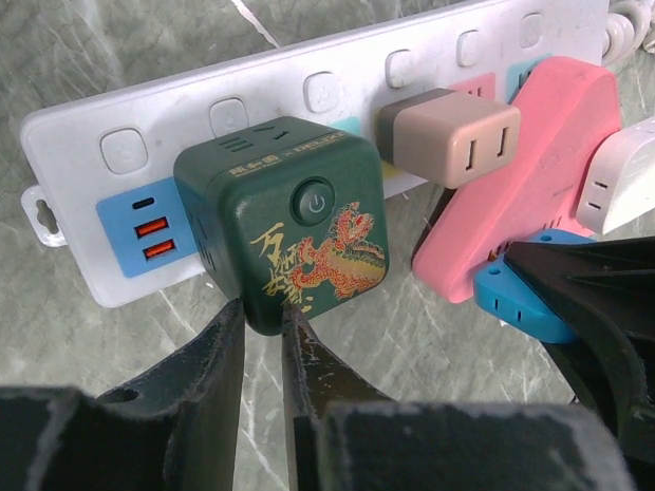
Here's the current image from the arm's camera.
### In a mirrored copy of this image, which would be further left, the plug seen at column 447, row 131 or the white power strip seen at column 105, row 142?
A. the white power strip
B. the plug
B

### Someone named the side of the white power strip that the plug is on and got it wrong. Which side did they name, right or left?
A. left
B. right
A

### With a dark bar growing down from the image's top, would the blue block seen at column 506, row 298 stay uncovered longer than the plug?
A. yes
B. no
A

